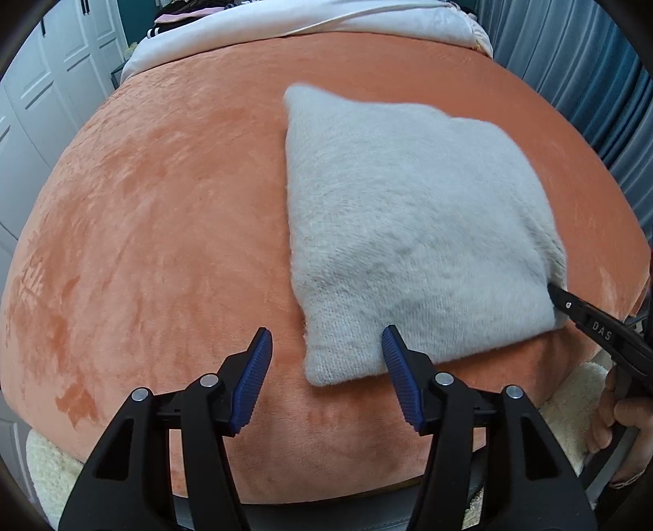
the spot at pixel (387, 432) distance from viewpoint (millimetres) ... 144
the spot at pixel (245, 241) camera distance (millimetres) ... 208
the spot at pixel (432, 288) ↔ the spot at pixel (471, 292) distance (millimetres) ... 30
